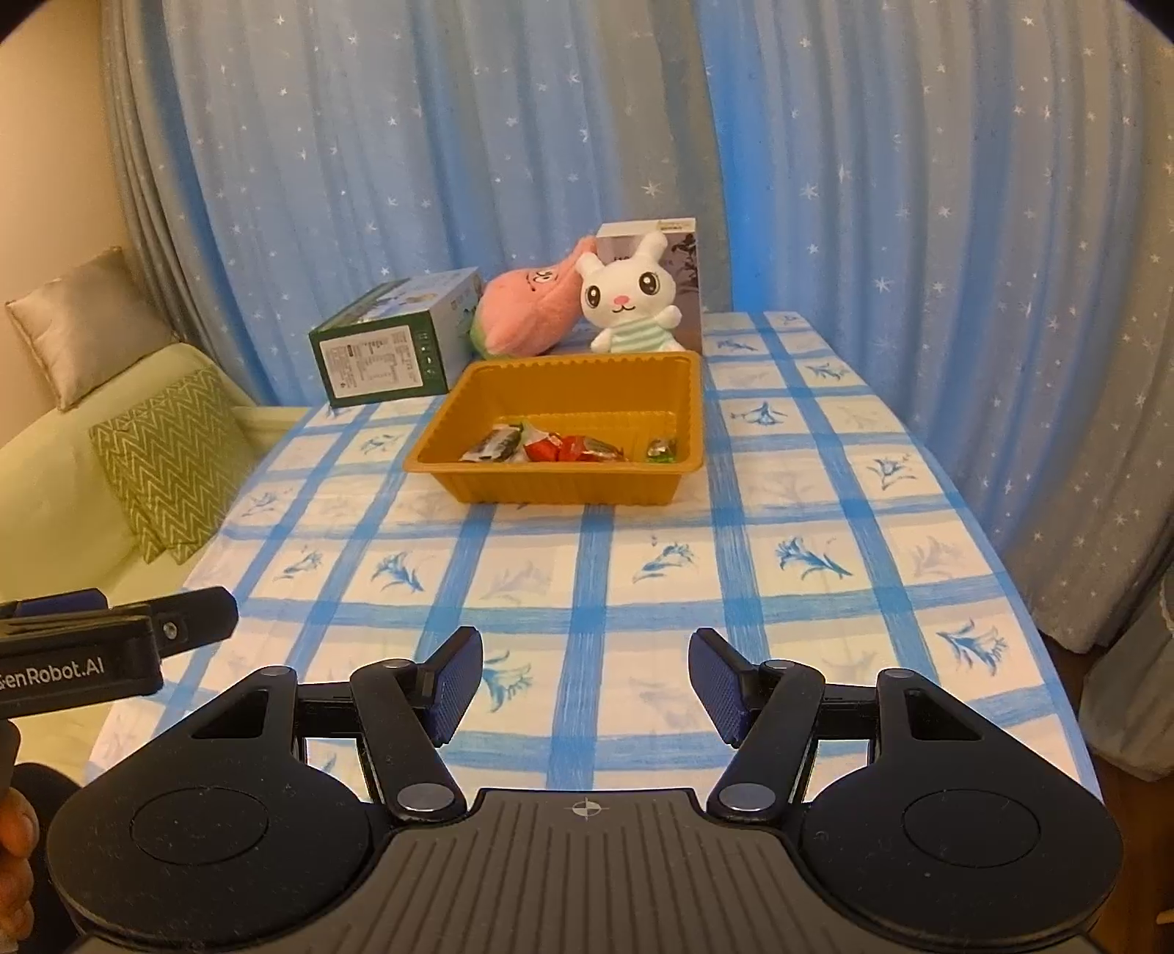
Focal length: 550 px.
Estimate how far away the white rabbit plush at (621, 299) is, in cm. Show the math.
Actual span ≈ 12.2 cm
Opposite edges: (582, 307), (675, 289)
Span in the image = √((675 − 582)² + (307 − 289)²) = 95 px
Distance = focal length × actual span ÷ span in the image = 550 × 12.2 ÷ 95 = 70.6 cm
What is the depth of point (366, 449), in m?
0.67
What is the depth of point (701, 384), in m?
0.55
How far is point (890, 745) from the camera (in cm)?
6.2
